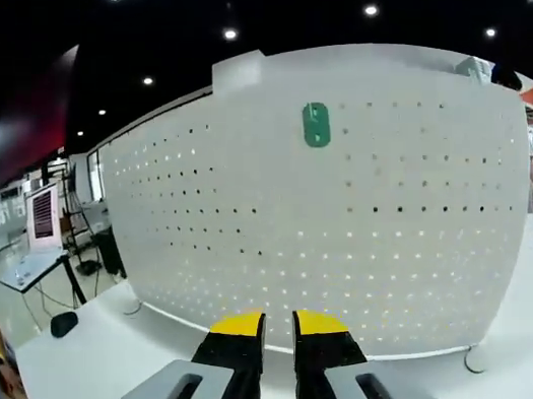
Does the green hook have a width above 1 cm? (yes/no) yes
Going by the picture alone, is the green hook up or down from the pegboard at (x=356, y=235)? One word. up
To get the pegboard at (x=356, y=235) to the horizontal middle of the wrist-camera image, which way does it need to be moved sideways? left
